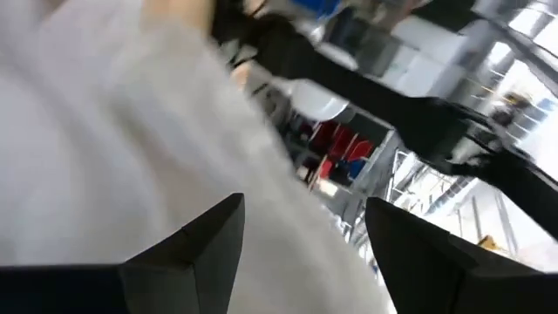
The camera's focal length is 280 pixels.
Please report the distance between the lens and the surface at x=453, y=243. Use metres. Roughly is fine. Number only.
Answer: 0.07
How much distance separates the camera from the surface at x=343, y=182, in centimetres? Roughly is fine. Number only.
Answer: 382
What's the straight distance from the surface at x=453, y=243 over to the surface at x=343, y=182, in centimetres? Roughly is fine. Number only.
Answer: 386
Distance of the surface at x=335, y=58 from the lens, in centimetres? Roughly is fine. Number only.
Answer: 41
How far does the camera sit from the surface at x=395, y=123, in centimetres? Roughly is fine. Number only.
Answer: 38
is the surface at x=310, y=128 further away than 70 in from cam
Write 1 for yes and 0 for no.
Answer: 1
